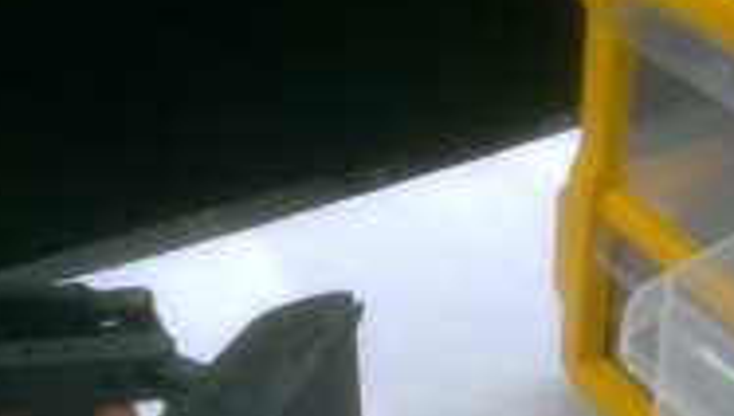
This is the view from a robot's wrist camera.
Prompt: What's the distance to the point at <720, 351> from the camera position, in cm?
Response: Approx. 14.8 centimetres

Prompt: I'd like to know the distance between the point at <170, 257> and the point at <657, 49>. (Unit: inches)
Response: Approx. 13.3 inches

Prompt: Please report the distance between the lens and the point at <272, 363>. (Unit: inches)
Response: Approx. 3.4 inches

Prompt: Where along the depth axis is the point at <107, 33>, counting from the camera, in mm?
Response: Approx. 1318 millimetres

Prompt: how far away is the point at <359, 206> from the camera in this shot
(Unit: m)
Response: Approx. 0.556 metres

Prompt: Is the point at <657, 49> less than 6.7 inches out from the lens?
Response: No

